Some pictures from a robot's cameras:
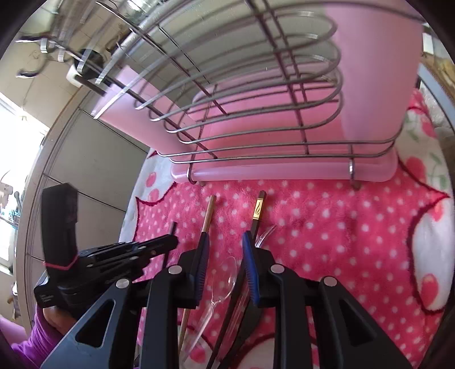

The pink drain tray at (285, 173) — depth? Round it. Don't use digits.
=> Fifteen centimetres
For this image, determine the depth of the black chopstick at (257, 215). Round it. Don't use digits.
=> Seventeen centimetres
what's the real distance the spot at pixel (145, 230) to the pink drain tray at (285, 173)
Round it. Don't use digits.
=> Twenty-three centimetres
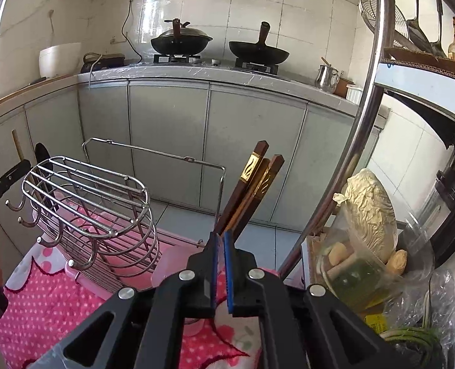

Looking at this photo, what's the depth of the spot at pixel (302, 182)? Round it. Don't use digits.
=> Eighty-eight centimetres
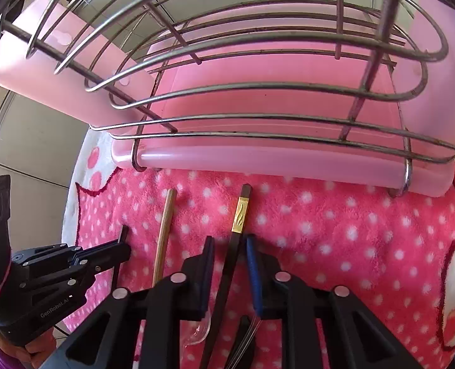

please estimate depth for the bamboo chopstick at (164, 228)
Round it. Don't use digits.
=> Fourteen centimetres
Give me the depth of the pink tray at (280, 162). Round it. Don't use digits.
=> Ten centimetres
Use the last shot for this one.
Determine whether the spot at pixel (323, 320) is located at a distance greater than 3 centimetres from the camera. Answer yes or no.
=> Yes
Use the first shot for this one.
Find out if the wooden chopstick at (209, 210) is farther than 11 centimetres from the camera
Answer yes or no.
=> Yes
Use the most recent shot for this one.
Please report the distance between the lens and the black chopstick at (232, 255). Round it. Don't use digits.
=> Twelve centimetres
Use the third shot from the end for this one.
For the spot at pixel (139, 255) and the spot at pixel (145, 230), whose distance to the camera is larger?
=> The spot at pixel (145, 230)
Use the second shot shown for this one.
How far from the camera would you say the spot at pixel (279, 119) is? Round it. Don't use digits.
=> Seventy-three centimetres
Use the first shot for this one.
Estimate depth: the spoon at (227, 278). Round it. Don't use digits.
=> Seventeen centimetres
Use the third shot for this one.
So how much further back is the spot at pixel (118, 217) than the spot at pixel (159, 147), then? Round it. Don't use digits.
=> Four centimetres
